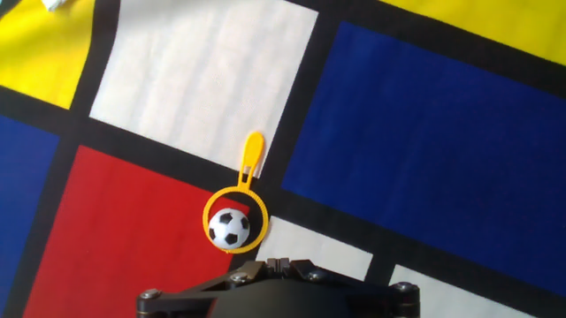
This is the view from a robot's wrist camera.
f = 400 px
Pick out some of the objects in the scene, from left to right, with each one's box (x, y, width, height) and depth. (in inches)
- yellow plastic ring wand: [203, 132, 66, 122], 14.2 in
- black and white ball: [209, 208, 40, 42], 13.0 in

